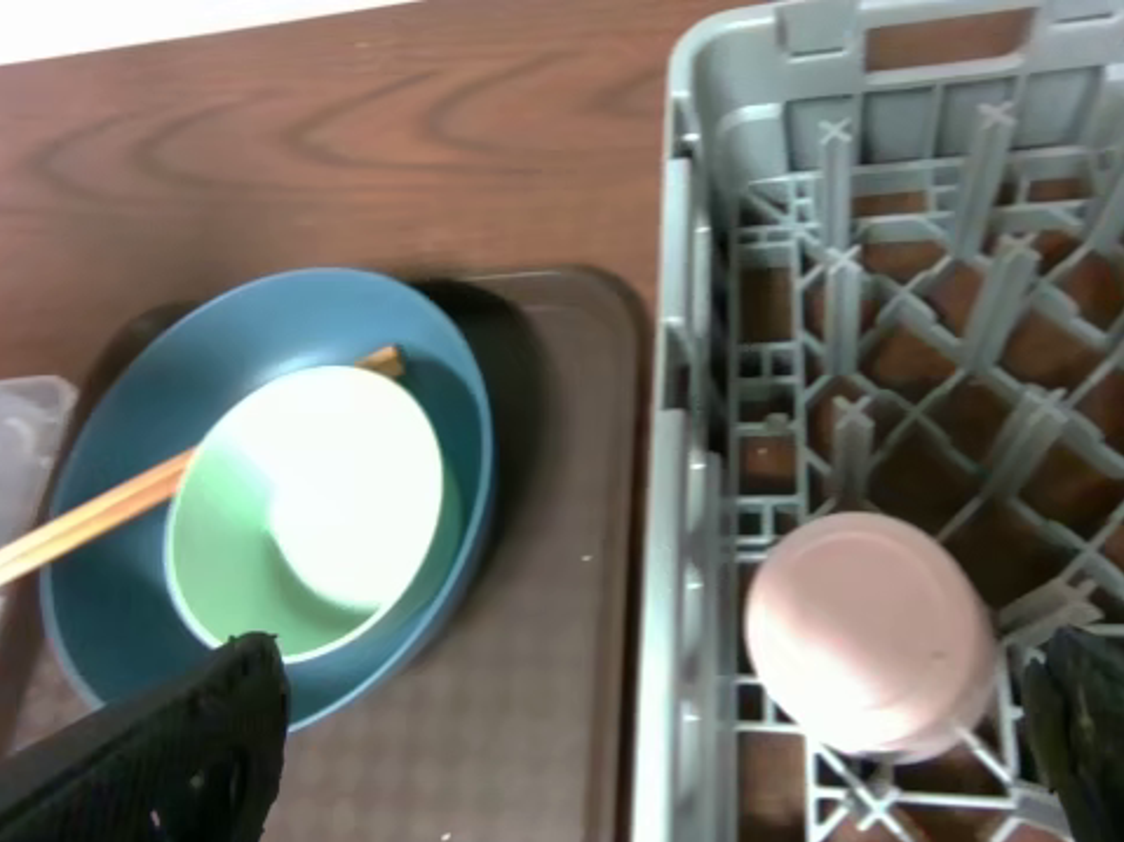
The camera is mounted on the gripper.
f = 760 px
If a grasp were aimed at the exact centre of this view, on which side of the pink cup would the gripper close, right or left?
Left

For the quickest grab of the large dark-blue round plate located at [308, 317], should the gripper parked at the right or left edge of the picture be used?
Left

